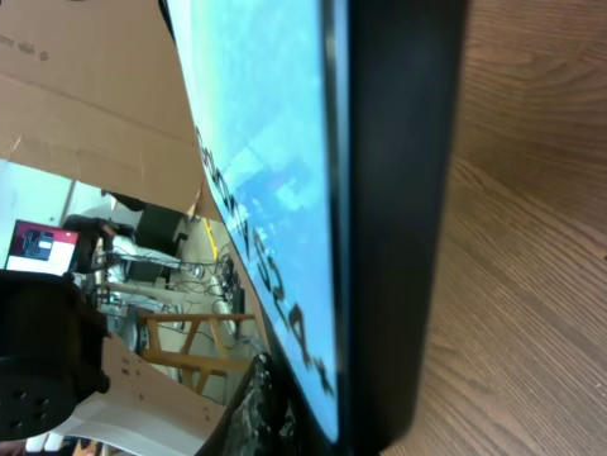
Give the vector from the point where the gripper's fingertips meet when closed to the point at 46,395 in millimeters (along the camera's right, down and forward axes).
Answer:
(-153, 66, 148)

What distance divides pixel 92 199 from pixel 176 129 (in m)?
3.19

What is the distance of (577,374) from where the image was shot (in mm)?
317

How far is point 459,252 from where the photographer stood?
43.2cm

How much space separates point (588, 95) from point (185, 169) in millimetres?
679

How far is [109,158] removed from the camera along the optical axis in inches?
30.05

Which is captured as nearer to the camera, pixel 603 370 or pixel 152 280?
pixel 603 370

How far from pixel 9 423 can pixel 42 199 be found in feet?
12.35

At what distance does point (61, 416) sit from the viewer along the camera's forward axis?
0.25m

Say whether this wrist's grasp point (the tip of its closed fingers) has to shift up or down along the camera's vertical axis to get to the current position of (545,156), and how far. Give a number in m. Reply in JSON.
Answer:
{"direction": "up", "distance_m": 0.101}

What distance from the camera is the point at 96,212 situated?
3560 millimetres

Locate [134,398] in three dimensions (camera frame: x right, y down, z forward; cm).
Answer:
(-12.5, 12.6, 30.2)

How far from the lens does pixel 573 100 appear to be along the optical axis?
370 mm

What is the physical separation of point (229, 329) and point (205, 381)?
37.9 cm

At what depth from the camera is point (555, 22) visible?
40.4 cm

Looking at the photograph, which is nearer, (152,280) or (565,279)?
(565,279)

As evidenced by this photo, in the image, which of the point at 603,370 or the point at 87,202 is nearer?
the point at 603,370

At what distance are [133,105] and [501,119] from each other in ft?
1.98

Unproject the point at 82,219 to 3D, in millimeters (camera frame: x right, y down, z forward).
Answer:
(-1808, -67, 3331)

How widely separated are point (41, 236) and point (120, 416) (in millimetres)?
2686

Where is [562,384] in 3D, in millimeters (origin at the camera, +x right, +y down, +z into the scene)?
(205, 124, 324)

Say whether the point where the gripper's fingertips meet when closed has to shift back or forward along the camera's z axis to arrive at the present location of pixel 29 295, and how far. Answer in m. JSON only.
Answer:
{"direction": "forward", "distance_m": 0.177}

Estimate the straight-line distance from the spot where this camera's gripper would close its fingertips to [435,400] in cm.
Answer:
37.3

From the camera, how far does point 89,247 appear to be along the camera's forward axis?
2776 mm

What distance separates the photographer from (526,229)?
1.239 ft

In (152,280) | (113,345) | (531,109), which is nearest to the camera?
(113,345)

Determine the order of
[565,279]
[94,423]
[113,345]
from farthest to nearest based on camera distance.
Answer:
[565,279], [113,345], [94,423]
